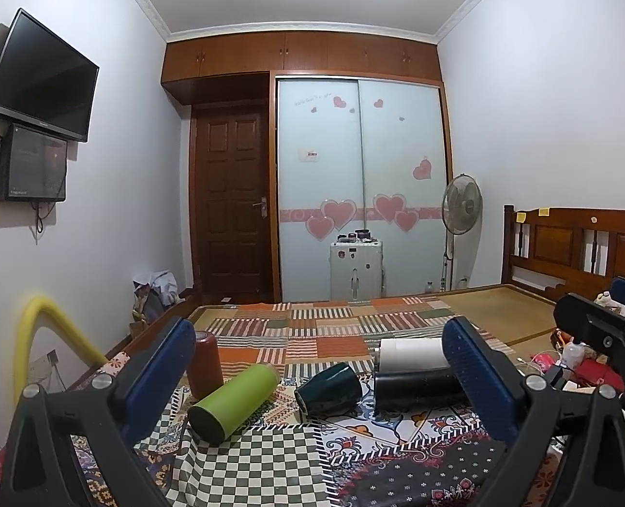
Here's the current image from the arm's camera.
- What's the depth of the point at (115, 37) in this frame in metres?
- 1.19 meters
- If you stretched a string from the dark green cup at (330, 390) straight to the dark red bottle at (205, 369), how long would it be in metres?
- 0.19 meters
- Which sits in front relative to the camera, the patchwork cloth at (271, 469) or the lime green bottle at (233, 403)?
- The patchwork cloth
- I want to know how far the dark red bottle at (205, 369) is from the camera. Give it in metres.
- 0.42 meters
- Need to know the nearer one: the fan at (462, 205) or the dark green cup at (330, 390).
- The dark green cup
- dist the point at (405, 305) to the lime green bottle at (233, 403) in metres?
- 1.23 meters
